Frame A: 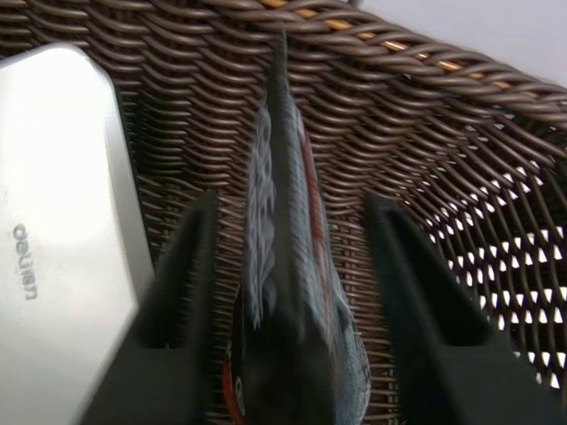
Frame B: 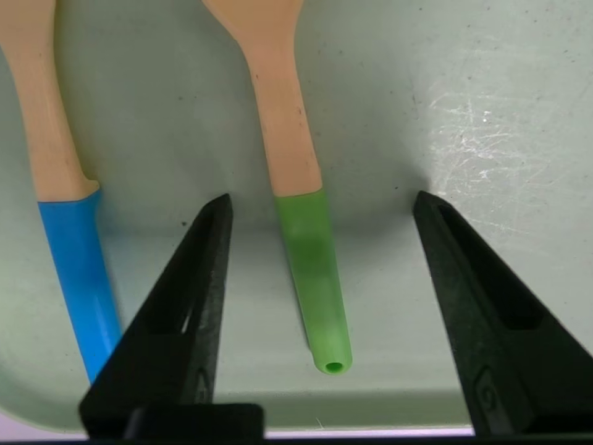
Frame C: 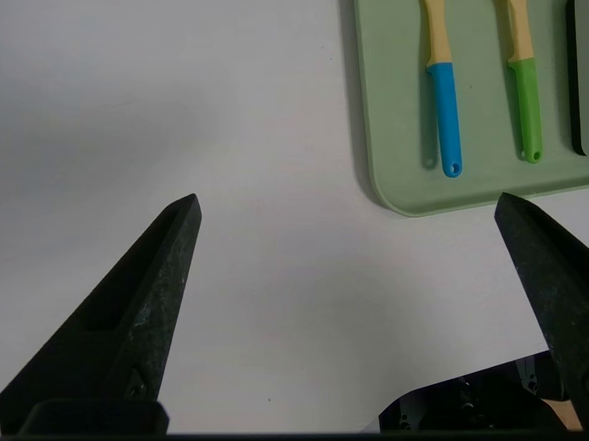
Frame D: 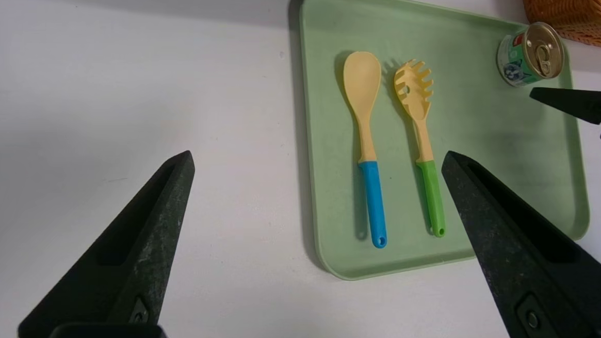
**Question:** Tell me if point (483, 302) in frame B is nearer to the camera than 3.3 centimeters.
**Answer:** no

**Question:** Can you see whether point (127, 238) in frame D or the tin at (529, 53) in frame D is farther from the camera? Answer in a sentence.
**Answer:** I'd go with the tin at (529, 53) in frame D.

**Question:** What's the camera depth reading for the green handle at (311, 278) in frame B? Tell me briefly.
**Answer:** Somewhere near 11.7 centimeters.

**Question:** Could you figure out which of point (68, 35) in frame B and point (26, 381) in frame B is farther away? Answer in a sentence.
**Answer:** The more distant is point (26, 381) in frame B.

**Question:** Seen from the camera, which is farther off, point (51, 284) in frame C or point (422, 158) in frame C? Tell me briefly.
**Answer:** Point (422, 158) in frame C, I'd say.

